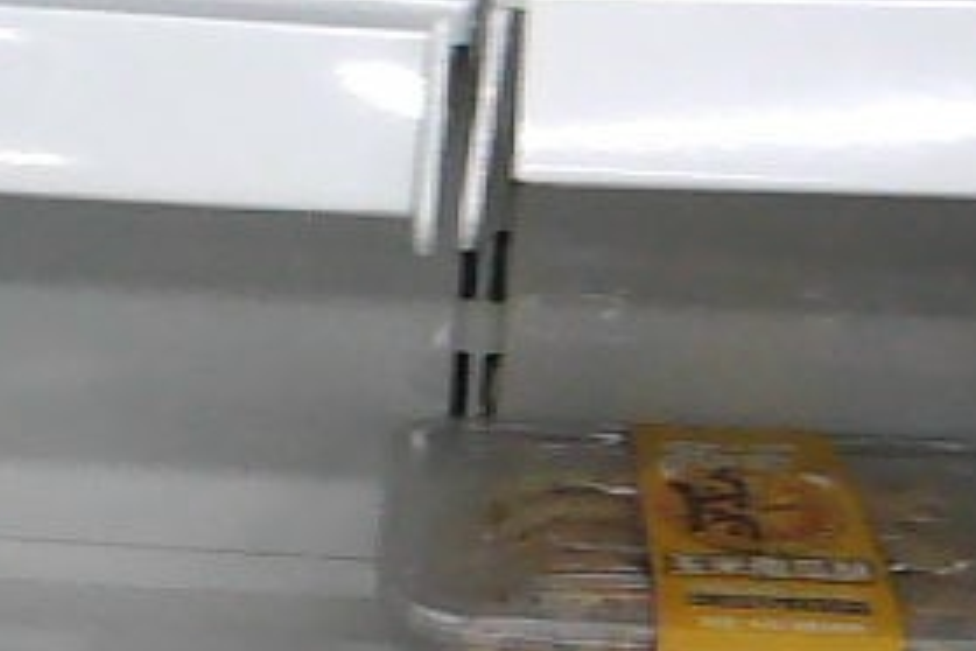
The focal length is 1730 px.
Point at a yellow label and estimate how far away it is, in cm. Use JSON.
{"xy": [774, 603], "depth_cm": 52.0}
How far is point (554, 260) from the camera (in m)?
0.645
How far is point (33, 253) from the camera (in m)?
0.653
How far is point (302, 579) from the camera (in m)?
0.699
